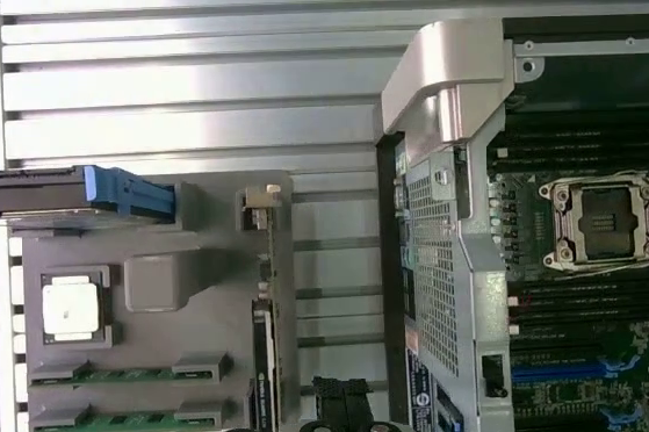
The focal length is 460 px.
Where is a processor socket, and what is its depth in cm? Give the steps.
Location: (604, 214)
Edge pixels: (599, 177), (605, 268)
Apparent size = sqrt((605 - 599)^2 + (268 - 177)^2) = 91 px
True size ≈ 7.4 cm
Depth = focal length * true size / apparent size = 460 * 7.4 / 91 = 37.4 cm
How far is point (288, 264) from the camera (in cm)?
37.5
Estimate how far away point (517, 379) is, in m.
0.360
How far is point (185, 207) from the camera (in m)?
0.338
